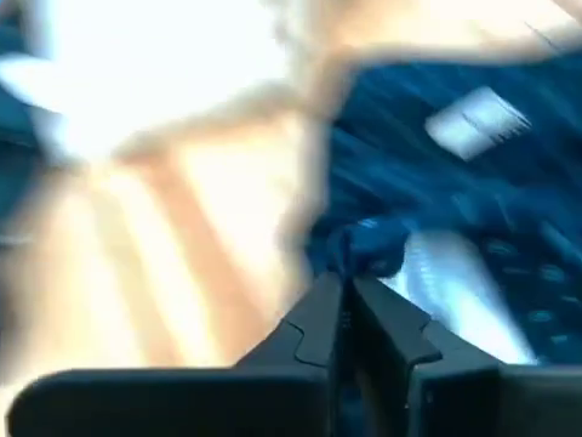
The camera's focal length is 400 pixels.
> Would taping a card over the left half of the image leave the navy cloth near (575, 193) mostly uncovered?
Yes.
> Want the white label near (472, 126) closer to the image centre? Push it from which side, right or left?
Right.
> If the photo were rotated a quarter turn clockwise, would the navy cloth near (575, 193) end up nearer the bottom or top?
Bottom.
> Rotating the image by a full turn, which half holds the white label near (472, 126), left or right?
Right.
